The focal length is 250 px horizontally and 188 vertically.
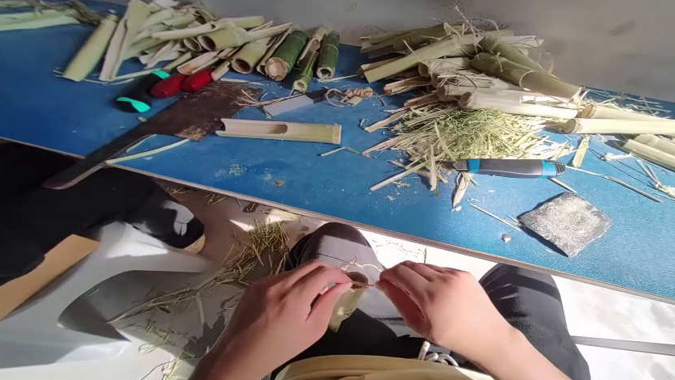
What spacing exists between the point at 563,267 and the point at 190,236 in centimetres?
113.0

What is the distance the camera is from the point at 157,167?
36.0 centimetres

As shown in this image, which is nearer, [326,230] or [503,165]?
[503,165]

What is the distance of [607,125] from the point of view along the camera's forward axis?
36.1 centimetres

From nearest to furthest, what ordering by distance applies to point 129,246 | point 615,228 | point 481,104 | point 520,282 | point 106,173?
point 615,228
point 481,104
point 520,282
point 106,173
point 129,246

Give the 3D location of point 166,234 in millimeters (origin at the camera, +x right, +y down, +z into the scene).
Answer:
(-563, 196, 987)

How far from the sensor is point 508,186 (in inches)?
12.71

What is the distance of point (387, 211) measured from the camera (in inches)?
12.00

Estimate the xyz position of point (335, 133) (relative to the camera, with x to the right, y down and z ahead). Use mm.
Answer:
(0, -107, 359)

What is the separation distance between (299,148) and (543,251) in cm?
35.5

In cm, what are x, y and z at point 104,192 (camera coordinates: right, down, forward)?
(-55.9, 0.3, 73.5)

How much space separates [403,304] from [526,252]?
155 millimetres

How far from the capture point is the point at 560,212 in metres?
0.28

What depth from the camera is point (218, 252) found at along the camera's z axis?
1192mm

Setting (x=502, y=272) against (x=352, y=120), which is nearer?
(x=352, y=120)

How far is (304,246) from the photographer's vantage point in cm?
62.2

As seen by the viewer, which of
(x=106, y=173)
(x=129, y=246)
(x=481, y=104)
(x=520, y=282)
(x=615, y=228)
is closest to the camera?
(x=615, y=228)

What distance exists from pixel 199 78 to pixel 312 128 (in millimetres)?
267

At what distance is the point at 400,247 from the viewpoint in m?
1.16

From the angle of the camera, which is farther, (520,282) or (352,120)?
(520,282)

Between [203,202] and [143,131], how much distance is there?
103.3 centimetres

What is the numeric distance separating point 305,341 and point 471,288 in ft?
0.55

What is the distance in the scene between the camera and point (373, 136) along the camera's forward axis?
38.9 cm
